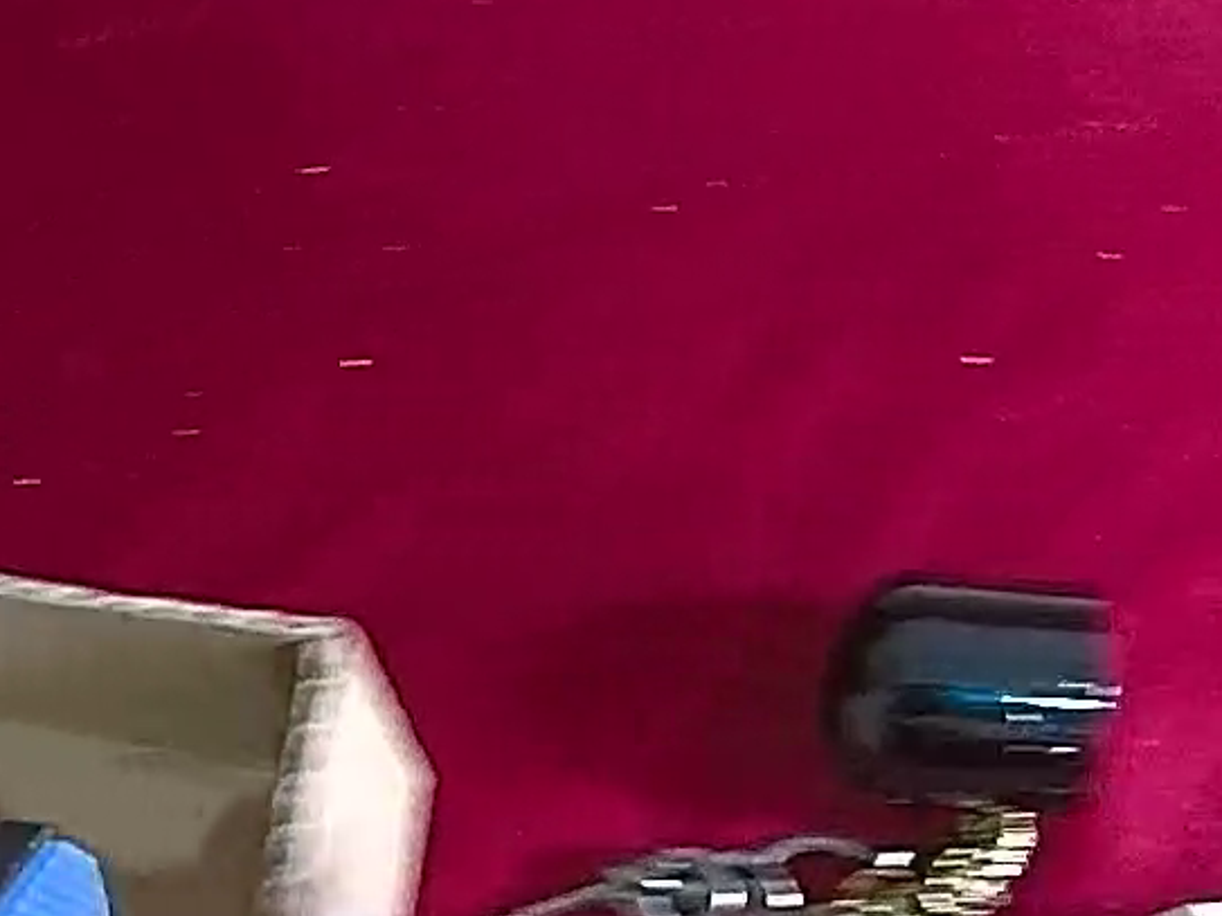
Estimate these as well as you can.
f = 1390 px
1. How wide is the black fob, for grasping purposes?
Roughly 4.4 centimetres.
